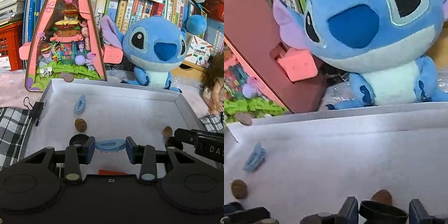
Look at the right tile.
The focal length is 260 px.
Q1. How far does the camera sit from pixel <257, 142>?
a: 0.32 m
b: 1.39 m
c: 0.85 m
d: 0.52 m
A1. a

Q2. depth from camera for pixel <267, 36>
a: 0.31 m
b: 0.82 m
c: 1.35 m
d: 0.50 m
A2. a

Q3. Does pixel <403, 138> lie beyond 0.5 m of the camera?
a: Yes
b: No
A3. b

